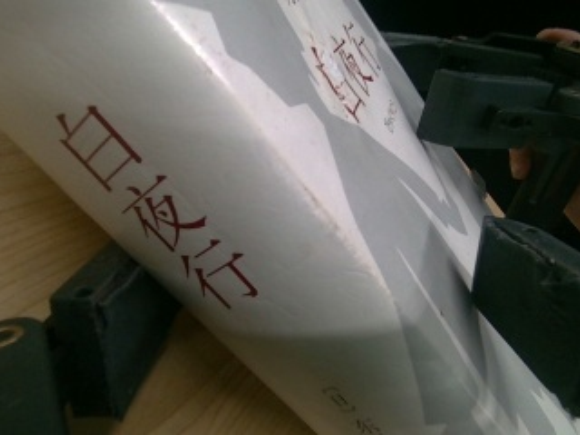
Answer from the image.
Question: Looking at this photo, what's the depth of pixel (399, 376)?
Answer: 6.9 cm, roughly.

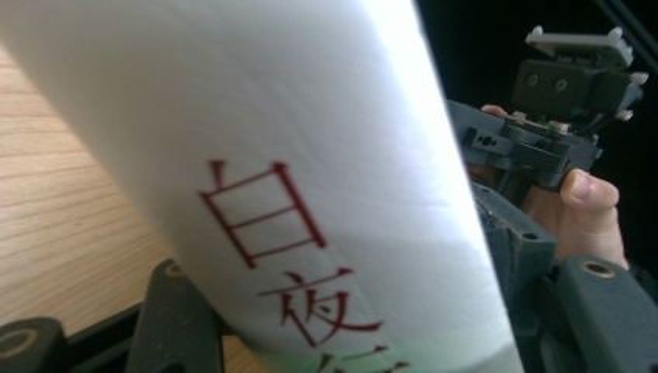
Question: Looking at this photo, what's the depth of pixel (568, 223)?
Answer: 19.9 cm, roughly.

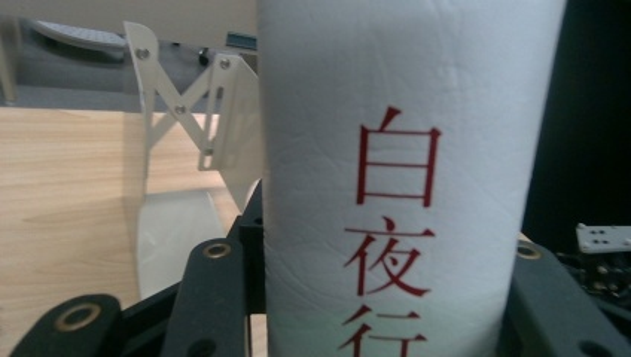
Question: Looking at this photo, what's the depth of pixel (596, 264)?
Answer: 33.6 cm, roughly.

